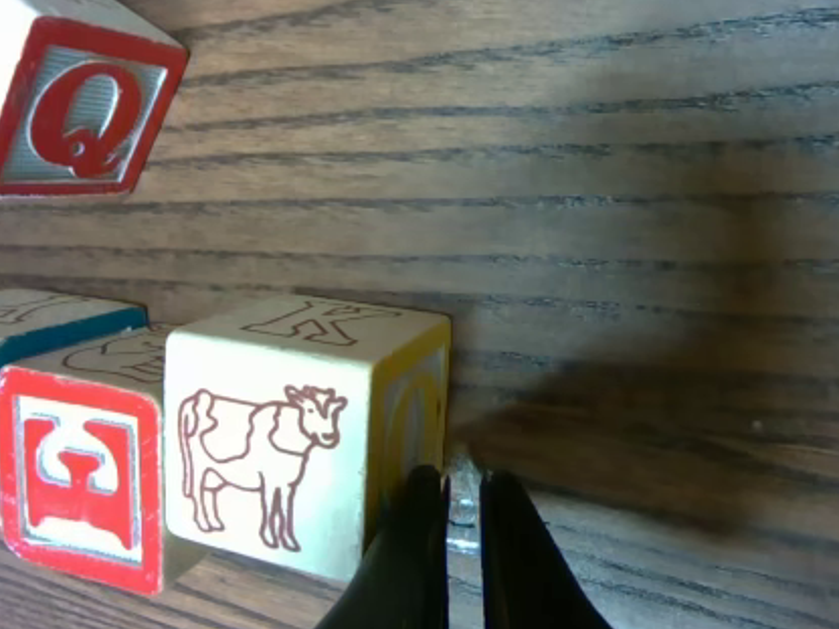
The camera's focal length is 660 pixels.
- So in this shot, is the cow cube at (308, 379) right or left of the red-faced cube at (11, 73)?
- right
- For moving the red-faced cube at (11, 73) to the cow cube at (308, 379), state the direction in the image: up or down.
- down
- Compared with 63 mm, is the cow cube at (308, 379) narrower? Reply YES or NO.
- YES
